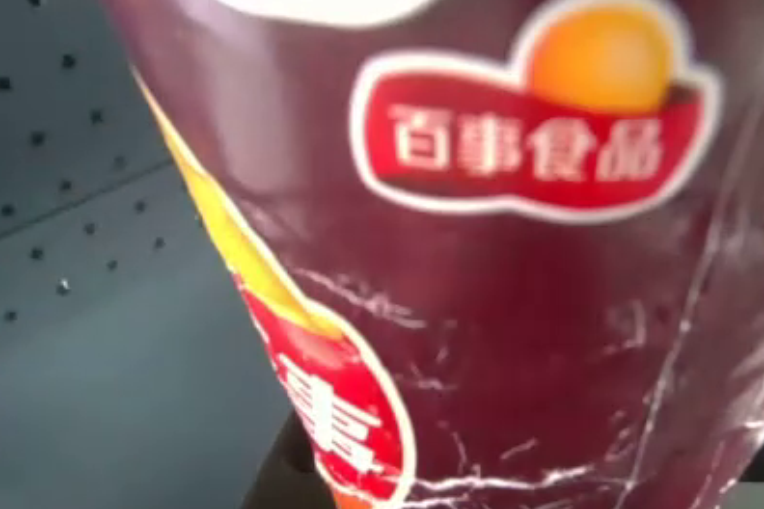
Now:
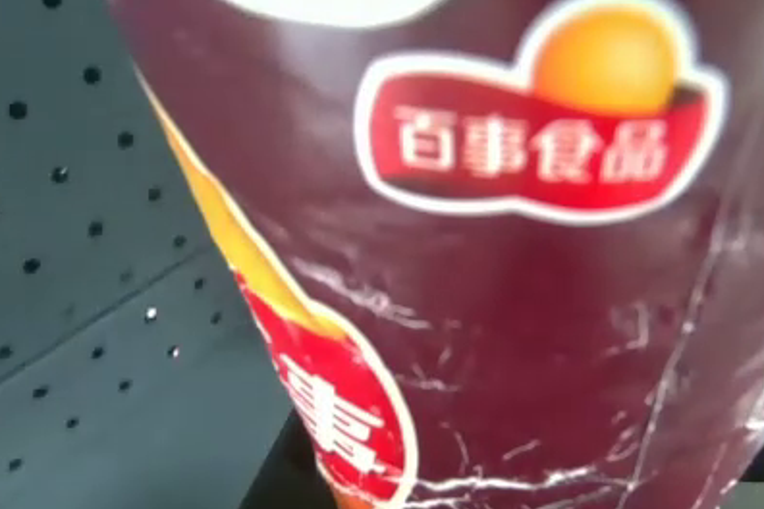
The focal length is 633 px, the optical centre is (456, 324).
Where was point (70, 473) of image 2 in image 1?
[208, 260]
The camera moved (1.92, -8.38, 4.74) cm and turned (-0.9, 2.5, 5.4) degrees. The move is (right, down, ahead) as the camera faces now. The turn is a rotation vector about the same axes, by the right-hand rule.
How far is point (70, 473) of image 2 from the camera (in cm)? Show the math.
Match in image 1: (208, 260)
Lens distortion: small
Corrected for the turn = (208, 260) rotated by (0.9, -2.5, -5.4) degrees = (170, 274)
Shift in y = 274 - 473 = -199 px
Pixels from centre = 274 - 324 = -50 px
Depth = (focal length × move down - pixels from centre × move ahead) / shift = (633 × (-8.38) - (-50) × 4.74) / (-199) = (-5304.54 - (-237)) / (-199) = -5067.54 / (-199) = 25.5 cm
